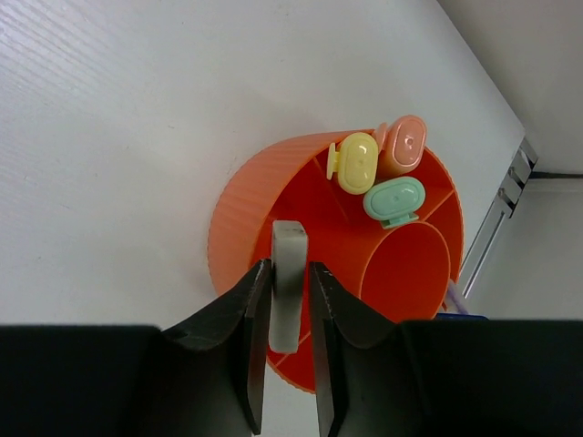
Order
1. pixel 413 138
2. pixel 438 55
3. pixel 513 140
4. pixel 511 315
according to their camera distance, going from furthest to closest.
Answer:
pixel 511 315, pixel 513 140, pixel 438 55, pixel 413 138

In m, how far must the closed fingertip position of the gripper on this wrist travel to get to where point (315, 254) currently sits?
0.05

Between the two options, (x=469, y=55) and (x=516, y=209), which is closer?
(x=469, y=55)

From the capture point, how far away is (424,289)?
19.6 cm

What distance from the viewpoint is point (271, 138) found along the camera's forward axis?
0.834 ft

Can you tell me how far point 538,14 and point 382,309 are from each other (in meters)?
0.27

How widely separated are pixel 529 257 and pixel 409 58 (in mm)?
307

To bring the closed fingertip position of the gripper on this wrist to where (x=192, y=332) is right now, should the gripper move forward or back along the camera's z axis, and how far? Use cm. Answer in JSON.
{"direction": "back", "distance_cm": 7.5}

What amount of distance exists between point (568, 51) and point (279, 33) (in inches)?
9.76

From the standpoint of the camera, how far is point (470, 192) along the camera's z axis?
37.3 cm

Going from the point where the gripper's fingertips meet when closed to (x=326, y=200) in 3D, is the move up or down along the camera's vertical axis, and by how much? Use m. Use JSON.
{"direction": "up", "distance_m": 0.029}

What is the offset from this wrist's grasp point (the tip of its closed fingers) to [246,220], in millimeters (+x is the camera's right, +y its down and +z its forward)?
(-20, -19, 22)

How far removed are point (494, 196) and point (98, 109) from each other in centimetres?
38.8

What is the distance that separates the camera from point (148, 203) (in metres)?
0.22

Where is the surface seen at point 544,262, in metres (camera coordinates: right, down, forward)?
(0.310, 0.055, 0.429)

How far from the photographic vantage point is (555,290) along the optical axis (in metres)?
0.41

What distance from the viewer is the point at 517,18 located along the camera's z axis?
0.29 meters

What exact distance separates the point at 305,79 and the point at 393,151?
0.14 m

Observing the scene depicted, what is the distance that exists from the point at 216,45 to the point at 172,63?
1.20 inches

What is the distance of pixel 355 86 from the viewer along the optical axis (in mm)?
281

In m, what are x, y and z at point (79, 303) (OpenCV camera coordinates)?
(-0.125, 0.052, 0.212)

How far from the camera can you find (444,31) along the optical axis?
0.32 metres

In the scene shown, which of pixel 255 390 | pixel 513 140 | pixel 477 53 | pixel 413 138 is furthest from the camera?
pixel 513 140

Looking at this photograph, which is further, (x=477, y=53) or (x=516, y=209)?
(x=516, y=209)

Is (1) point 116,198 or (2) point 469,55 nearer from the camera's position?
(1) point 116,198

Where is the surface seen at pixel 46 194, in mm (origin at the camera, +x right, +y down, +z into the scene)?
(-133, -12, 195)

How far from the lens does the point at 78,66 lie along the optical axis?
19.2cm
